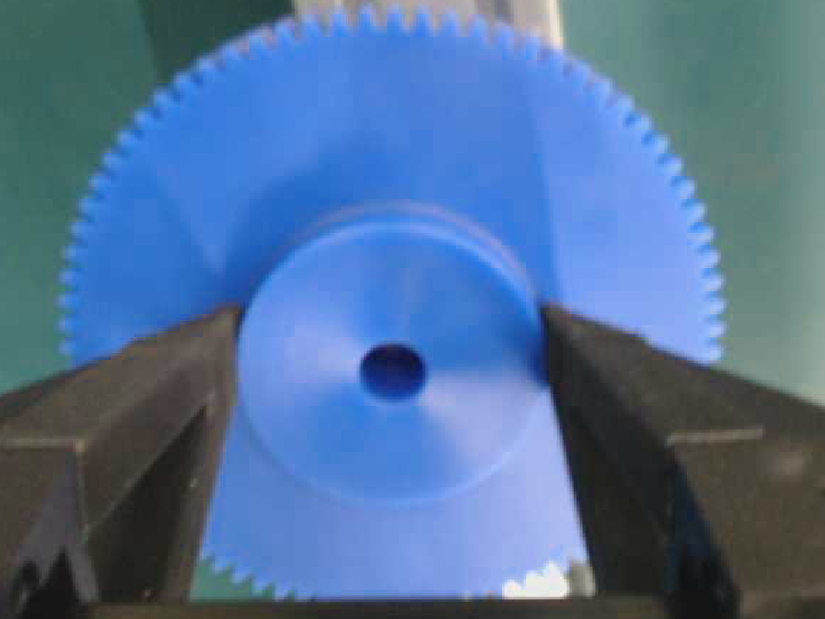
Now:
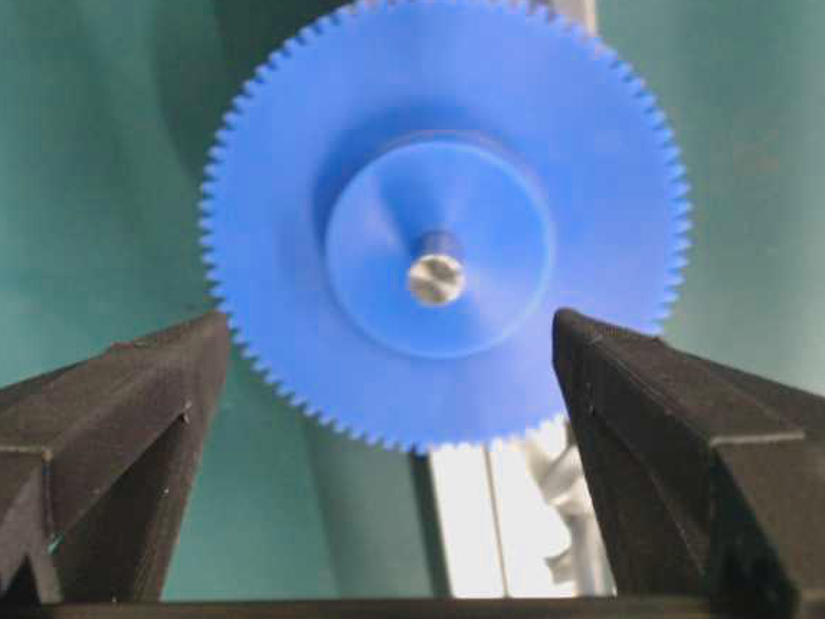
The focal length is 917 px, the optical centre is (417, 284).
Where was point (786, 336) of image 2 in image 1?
[810, 357]
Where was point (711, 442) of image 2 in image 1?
on the gripper
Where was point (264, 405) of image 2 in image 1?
hidden
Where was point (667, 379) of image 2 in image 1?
on the gripper
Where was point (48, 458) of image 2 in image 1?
on the gripper
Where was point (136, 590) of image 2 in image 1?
on the gripper
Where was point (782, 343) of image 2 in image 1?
[805, 365]
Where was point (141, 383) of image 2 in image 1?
on the gripper
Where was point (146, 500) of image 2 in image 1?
on the gripper
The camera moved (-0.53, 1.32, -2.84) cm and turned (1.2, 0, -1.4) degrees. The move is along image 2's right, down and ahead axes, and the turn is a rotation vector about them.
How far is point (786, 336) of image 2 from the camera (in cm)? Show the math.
Same point in image 1: (810, 357)
Lens distortion: small
Corrected for the turn = (810, 357) rotated by (-1.2, 0, 1.4) degrees = (809, 386)
Shift in y = 386 - 336 = 50 px
Pixels from centre = 386 - 284 = 102 px
Depth = (focal length × move down - pixels from centre × move ahead) / shift = (917 × 1.32 - 102 × (-2.84)) / 50 = (1210.44 - (-289.68)) / 50 = 1500.12 / 50 = 30.0 cm
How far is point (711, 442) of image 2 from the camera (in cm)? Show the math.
Same point in image 1: it moves with the camera, so can't triangulate
Depth by eye ≈ 9.4 cm
